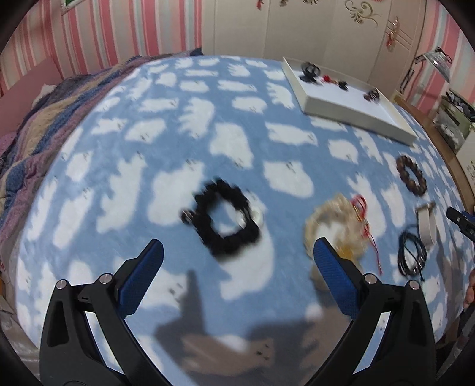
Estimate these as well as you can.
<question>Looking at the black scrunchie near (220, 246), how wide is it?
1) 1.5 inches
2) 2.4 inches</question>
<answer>2</answer>
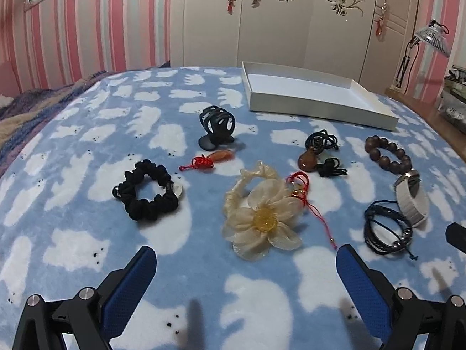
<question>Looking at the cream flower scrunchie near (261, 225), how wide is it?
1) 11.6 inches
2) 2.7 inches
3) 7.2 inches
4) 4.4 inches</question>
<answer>2</answer>
